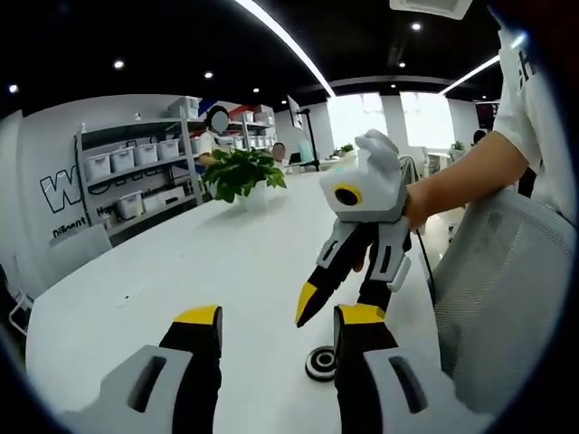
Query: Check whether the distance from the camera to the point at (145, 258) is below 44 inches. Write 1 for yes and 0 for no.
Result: 1
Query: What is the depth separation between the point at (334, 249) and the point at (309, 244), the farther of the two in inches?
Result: by 10.4 inches
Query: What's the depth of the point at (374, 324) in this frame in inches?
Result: I'd estimate 3.0 inches.
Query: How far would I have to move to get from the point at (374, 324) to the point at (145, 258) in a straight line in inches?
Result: Estimated: 27.6 inches.
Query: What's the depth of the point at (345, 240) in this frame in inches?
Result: 7.9 inches from the camera.
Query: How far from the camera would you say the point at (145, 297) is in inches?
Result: Looks like 12.5 inches.
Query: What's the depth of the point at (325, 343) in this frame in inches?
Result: About 8.0 inches from the camera.
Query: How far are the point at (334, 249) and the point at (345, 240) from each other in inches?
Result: 0.6 inches
